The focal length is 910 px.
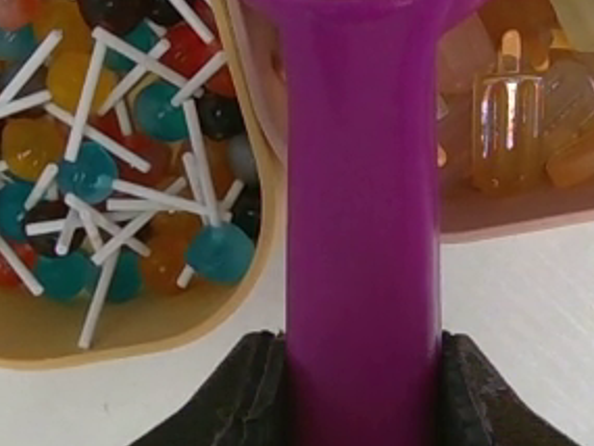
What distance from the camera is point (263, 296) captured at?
0.243 metres

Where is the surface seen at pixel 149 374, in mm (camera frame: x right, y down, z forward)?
(-41, 43, 260)

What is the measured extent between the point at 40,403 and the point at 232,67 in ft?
0.451

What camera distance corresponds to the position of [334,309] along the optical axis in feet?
0.409

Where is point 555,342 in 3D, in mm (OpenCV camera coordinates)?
(67, 31, 229)

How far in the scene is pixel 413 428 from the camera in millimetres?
120

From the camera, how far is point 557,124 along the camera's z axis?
19.0 centimetres

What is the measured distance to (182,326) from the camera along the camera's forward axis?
20.8 cm

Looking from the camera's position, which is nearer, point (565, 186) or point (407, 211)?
point (407, 211)

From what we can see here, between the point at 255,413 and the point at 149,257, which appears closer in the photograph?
the point at 255,413

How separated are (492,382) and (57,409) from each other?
7.29 inches

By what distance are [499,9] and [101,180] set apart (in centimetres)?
9.7

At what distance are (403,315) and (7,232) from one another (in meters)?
0.136

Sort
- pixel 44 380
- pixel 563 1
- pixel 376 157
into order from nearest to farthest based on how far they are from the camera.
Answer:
1. pixel 376 157
2. pixel 563 1
3. pixel 44 380

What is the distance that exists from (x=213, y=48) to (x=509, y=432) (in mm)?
129

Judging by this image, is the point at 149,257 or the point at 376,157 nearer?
the point at 376,157

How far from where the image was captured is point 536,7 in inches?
7.30

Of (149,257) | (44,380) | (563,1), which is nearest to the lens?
(563,1)

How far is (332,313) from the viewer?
0.409ft

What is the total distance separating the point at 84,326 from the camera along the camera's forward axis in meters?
0.222

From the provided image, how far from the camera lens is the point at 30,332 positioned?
225 mm

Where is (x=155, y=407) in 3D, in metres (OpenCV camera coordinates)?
(-0.040, 0.053, 0.264)
